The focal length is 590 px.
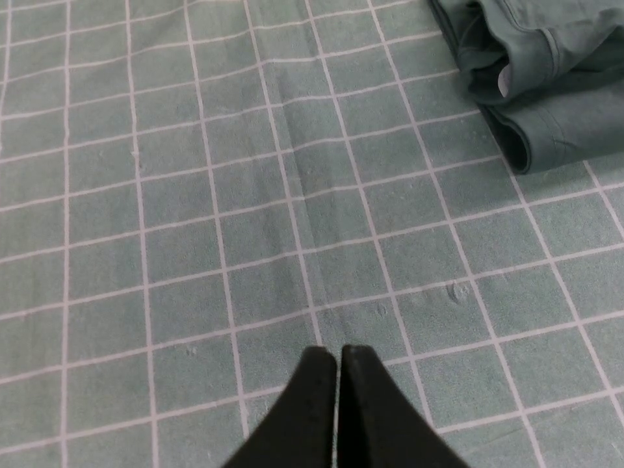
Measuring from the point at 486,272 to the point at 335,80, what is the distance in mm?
178

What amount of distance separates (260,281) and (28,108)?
0.23 m

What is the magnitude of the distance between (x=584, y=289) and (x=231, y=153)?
0.24m

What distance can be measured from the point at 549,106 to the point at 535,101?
0.039 ft

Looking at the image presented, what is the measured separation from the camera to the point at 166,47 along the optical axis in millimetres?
452

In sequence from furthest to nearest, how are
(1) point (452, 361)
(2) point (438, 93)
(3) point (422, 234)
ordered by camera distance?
1. (2) point (438, 93)
2. (3) point (422, 234)
3. (1) point (452, 361)

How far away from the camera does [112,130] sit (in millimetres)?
416

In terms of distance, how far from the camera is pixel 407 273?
13.55 inches

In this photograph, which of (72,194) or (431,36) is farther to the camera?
(431,36)

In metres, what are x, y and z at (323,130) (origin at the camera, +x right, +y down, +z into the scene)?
(0.008, -0.071, 0.401)

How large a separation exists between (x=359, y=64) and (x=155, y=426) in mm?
280

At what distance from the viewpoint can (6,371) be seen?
1.092 ft

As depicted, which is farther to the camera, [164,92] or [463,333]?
[164,92]

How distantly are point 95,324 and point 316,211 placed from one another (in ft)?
0.48

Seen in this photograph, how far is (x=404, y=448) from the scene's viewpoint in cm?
7.7

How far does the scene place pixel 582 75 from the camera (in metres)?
0.38

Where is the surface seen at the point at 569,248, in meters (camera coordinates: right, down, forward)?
(0.152, 0.009, 0.345)

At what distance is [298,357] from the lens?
0.32 m

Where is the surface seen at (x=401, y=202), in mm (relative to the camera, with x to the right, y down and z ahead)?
(56, -20, 369)

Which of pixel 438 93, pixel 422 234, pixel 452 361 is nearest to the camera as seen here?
pixel 452 361

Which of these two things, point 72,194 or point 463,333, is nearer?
point 463,333

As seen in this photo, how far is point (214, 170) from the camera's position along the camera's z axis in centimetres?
39.3

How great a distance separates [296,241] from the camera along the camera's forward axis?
0.36m
